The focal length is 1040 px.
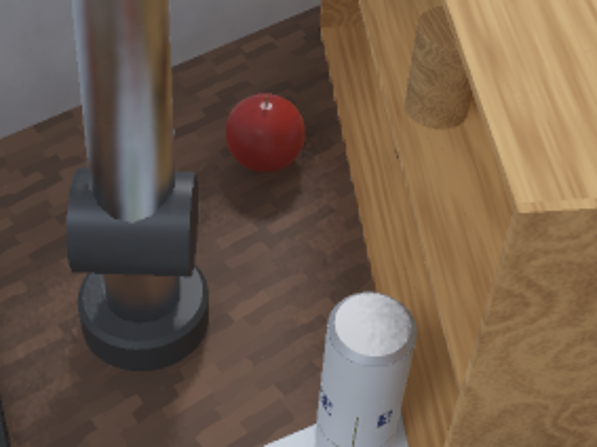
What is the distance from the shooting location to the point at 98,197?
0.65 metres

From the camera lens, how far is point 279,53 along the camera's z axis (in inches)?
38.41

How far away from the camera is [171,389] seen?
2.407ft

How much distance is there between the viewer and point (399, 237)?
82.5cm

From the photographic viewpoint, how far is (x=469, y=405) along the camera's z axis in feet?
1.84

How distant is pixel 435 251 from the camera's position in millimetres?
621

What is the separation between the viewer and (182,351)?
737mm

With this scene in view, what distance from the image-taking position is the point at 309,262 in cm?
81.3

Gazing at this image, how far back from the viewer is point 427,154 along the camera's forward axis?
0.68 metres
